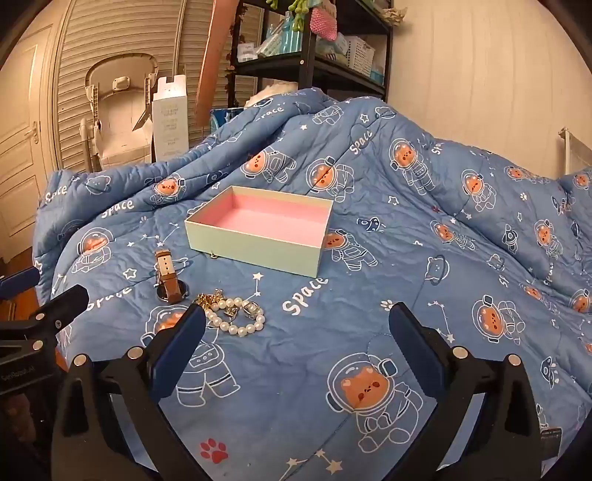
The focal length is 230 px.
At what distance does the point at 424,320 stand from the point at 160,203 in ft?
1.645

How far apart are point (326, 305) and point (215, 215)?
25.1 centimetres

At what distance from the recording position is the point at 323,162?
45.5 cm

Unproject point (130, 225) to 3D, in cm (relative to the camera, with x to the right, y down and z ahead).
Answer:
(-30.2, -2.3, 33.6)

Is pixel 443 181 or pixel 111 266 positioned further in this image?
pixel 443 181

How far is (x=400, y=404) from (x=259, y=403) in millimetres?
129

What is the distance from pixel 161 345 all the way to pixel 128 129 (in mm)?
1546

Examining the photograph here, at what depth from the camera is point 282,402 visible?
15.5cm

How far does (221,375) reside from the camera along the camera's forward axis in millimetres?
167

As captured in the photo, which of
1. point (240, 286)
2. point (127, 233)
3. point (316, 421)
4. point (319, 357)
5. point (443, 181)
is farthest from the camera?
point (443, 181)

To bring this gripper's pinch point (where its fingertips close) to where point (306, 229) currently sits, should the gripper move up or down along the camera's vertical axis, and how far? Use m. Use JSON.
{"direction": "up", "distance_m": 0.052}

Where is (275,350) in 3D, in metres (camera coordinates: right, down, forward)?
(-0.020, 0.108, 0.201)

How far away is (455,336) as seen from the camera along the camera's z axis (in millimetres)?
215

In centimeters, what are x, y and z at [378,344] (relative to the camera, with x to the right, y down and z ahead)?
(8.9, 11.4, 21.5)

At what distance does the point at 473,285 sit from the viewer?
0.273m

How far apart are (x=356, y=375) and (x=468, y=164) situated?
0.534 meters

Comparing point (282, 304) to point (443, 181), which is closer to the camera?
point (282, 304)

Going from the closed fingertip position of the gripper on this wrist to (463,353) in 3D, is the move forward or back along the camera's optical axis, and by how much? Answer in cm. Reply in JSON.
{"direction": "back", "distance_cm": 7.2}

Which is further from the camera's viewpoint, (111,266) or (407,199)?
(407,199)

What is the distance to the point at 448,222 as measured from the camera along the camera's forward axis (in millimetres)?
439

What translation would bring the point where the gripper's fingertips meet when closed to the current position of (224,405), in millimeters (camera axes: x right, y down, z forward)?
(-60, 100, 14)

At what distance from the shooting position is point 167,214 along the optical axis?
391 millimetres

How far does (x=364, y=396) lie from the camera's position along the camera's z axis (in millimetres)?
164

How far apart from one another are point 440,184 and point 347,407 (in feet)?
1.559

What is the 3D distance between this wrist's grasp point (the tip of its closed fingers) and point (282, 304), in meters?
0.132

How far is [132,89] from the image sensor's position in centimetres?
87.3

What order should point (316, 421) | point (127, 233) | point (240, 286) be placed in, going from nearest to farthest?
point (316, 421) < point (240, 286) < point (127, 233)
